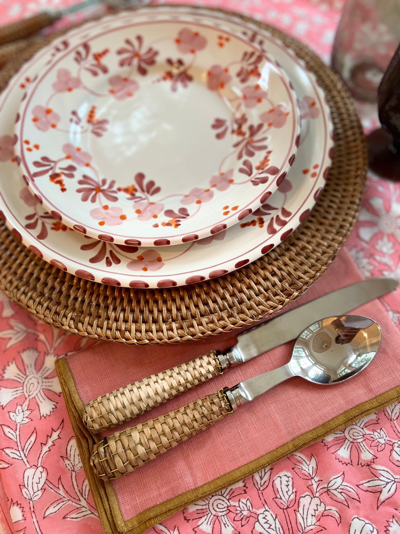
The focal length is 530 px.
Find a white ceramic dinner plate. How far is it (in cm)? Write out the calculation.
Location: (156, 131)
Edges: (15, 146), (297, 116)
Size in the image = sqrt((297 - 15)**2 + (146 - 116)**2) = 284 px
Physical size ~ 21.5 cm
Depth = focal length * physical size / size in the image = 530 * 21.5 / 284 = 40.1 cm
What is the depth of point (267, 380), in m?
0.34
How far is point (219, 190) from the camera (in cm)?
37.1
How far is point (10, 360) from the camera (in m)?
0.37
